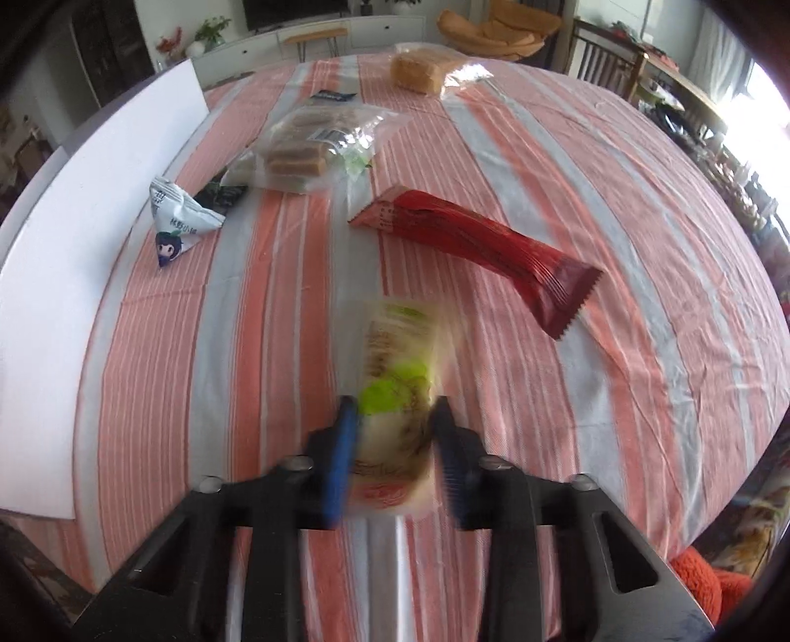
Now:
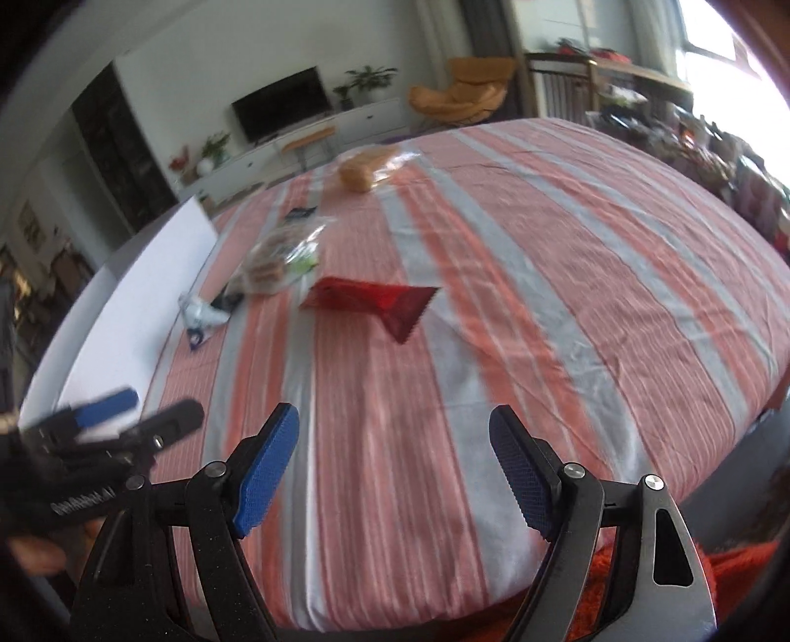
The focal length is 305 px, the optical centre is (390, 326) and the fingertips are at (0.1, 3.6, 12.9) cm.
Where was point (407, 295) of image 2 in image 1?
[564, 266]
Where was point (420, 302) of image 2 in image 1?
[582, 285]
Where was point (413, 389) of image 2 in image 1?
[540, 396]
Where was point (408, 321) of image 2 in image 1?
[565, 306]
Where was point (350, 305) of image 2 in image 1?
[463, 248]
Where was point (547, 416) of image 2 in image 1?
[654, 444]
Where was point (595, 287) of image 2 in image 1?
[686, 307]
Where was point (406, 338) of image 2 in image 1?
[563, 329]
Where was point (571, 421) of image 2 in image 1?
[668, 453]
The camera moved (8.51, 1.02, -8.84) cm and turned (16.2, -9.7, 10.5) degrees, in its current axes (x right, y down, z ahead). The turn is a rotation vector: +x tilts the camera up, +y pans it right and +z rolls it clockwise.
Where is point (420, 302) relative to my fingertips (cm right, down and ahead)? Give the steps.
Same point in image 1: (582, 285)
Lens distortion: too large to triangulate
Estimated depth ≈ 19.4 cm
Right of the camera = (x − centre x) × depth ÷ focal length = (420 − 390) × 19.4 ÷ 305 = 1.9 cm
Down from the camera = (y − centre y) × depth ÷ focal length = (302 − 326) × 19.4 ÷ 305 = -1.5 cm
Offset = (right, down, depth) − fingertips = (1.9, -1.5, 19.4) − (0.1, 3.6, 12.9) = (1.8, -5.1, 6.5) cm
Between the fingers? no
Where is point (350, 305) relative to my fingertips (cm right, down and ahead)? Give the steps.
Same point in image 1: (463, 248)
Lens distortion: small
With the camera's turn undone = (463, 248) rotated by (-16.2, 9.7, -10.5) degrees = (508, 317)
Parallax in x = 508 − 350 = 158 px
Pixels from centre = 508 − 390 = 118 px
Depth = (focal length × move right − pixels from centre × move ahead) ÷ parallax = (305 × 8.51 − 118 × (-8.84)) ÷ 158 = (2595.55 − (-1043.12)) ÷ 158 = 3638.67 ÷ 158 = 23.0 cm
Right of the camera = (x − centre x) × depth ÷ focal length = (350 − 390) × 23.0 ÷ 305 = -3.0 cm
Down from the camera = (y − centre y) × depth ÷ focal length = (305 − 326) × 23.0 ÷ 305 = -1.6 cm
Offset = (right, down, depth) − fingertips = (-3.0, -1.6, 23.0) − (0.1, 3.6, 12.9) = (-3.1, -5.2, 10.1) cm
Between the fingers? no
